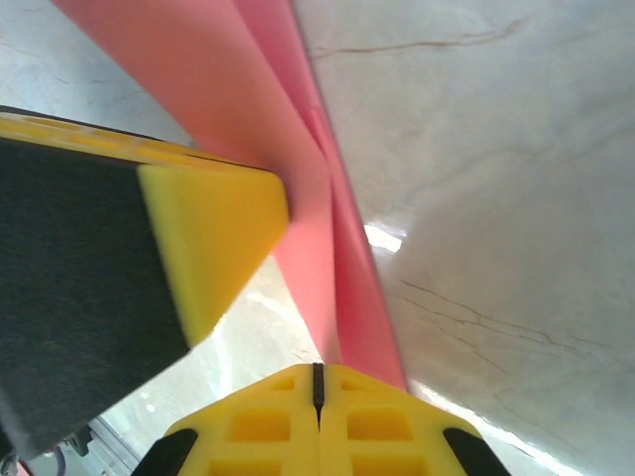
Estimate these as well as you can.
The paper at [327, 268] appears at a camera distance of 0.097 metres.
The distance from the paper at [327, 268] to the surface at [460, 233] is 0.034 metres.
Of the surface at [135, 336] and the surface at [407, 322], the shallower in depth is the surface at [135, 336].
From the viewpoint of this photo, the surface at [154, 265] is 0.065 metres away.
The picture puts the surface at [460, 233] at a depth of 0.076 metres.
From the lens, the surface at [397, 244] is about 0.085 metres away.
Measured point to point, the surface at [397, 244] and the surface at [26, 49] are 0.166 metres apart.
